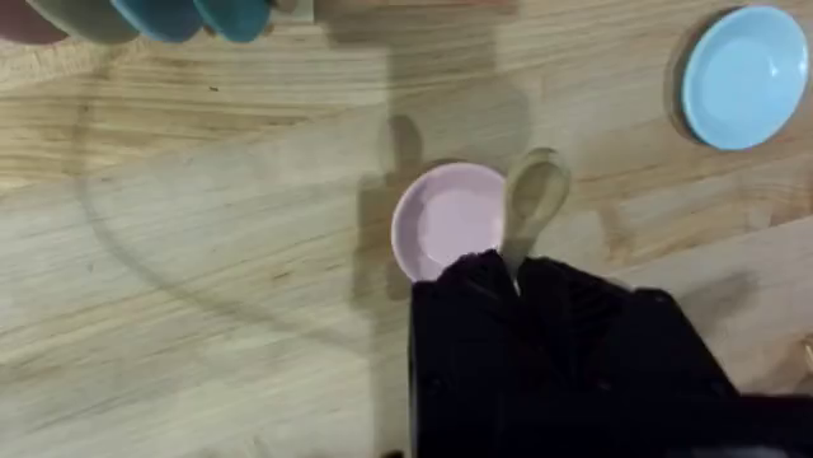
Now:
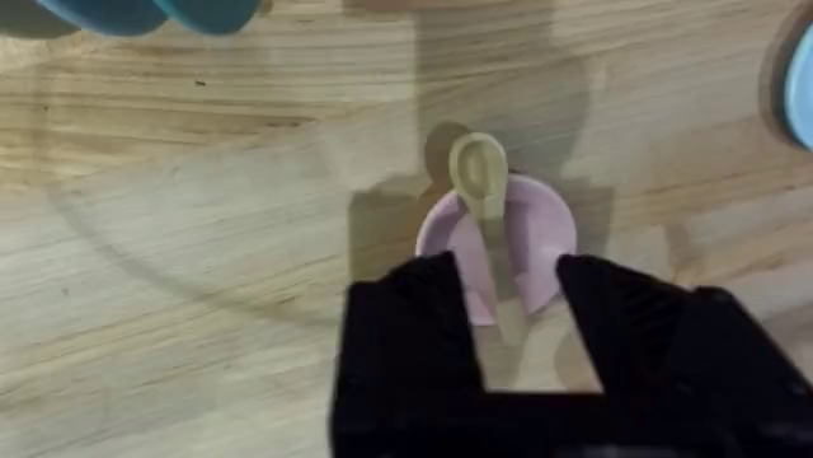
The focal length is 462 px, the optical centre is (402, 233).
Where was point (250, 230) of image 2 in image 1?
[252, 213]
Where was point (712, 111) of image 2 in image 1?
[628, 113]
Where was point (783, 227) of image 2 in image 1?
[696, 210]
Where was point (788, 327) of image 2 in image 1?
[708, 302]
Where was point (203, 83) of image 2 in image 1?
[216, 89]
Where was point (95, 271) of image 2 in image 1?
[118, 249]
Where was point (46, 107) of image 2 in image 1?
[86, 108]
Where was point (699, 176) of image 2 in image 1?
[623, 167]
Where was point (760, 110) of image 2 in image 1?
[666, 112]
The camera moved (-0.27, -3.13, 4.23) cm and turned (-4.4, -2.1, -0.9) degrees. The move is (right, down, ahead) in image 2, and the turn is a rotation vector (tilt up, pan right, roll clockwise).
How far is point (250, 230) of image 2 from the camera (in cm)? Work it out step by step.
In image 1: (252, 213)
Lens distortion: small
With the camera's turn undone = (252, 213) rotated by (4.4, 2.1, 0.9) degrees = (270, 175)
Shift in y = 175 − 230 = -55 px
Pixels from centre = 175 − 233 = -58 px
Depth = (focal length × move down − pixels from centre × move ahead) ÷ shift = (462 × (-3.13) − (-58) × 4.23) ÷ (-55) = (-1446.06 − (-245.34)) ÷ (-55) = -1200.72 ÷ (-55) = 21.8 cm
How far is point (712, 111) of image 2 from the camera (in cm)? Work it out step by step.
In image 1: (628, 113)
Lens distortion: small
With the camera's turn undone = (628, 113) rotated by (4.4, 2.1, 0.9) degrees = (657, 75)
Shift in x = 657 − 712 = -55 px
Pixels from centre = 657 − 402 = 255 px
Depth = (focal length × move right − pixels from centre × move ahead) ÷ shift = (462 × (-0.27) − 255 × 4.23) ÷ (-55) = (-124.74 − 1078.65) ÷ (-55) = -1203.39 ÷ (-55) = 21.9 cm
